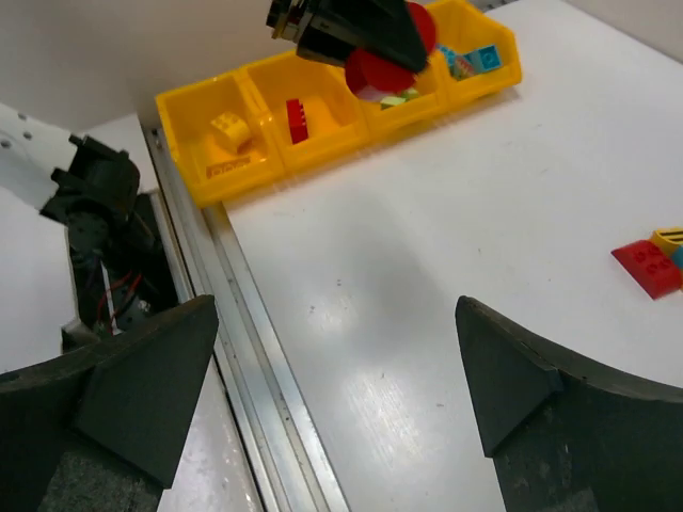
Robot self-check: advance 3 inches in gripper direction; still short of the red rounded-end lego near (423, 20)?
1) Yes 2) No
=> 1
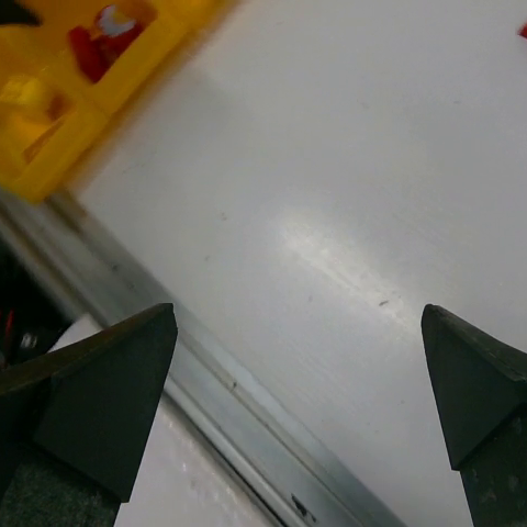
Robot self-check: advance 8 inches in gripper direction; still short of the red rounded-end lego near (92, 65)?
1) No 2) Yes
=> 2
